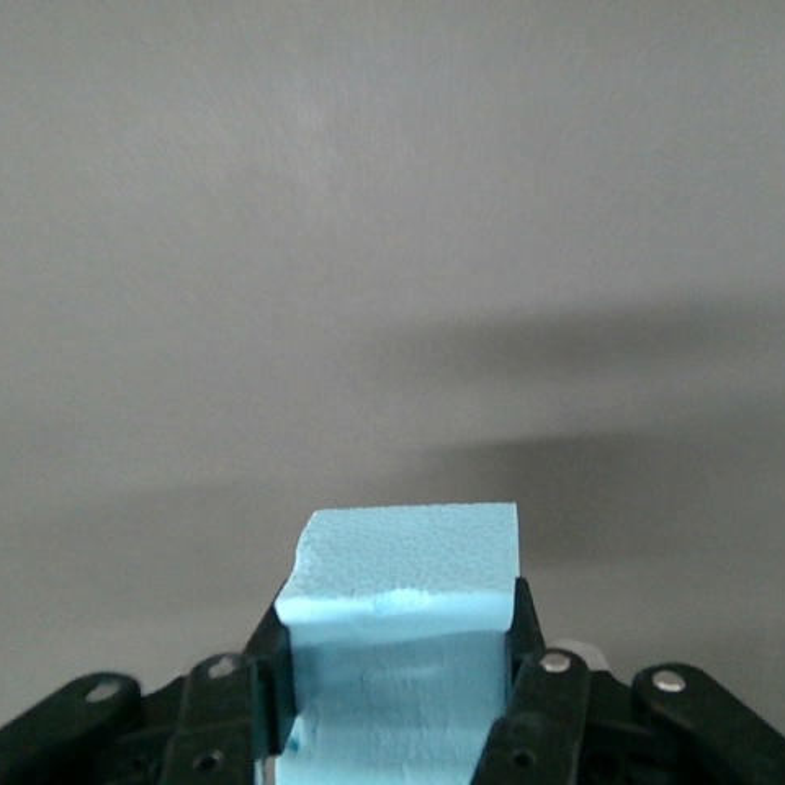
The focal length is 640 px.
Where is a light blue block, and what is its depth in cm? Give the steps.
Location: (396, 601)
Opposite edges: (291, 644), (502, 644)
Size in the image = 502 − 291 = 211 px
True size ≈ 4.4 cm
Distance from the camera = focal length × true size / size in the image = 640 × 4.4 / 211 = 13.3 cm
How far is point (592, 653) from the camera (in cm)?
34.8
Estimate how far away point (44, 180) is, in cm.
29.4
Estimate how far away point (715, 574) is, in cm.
34.4
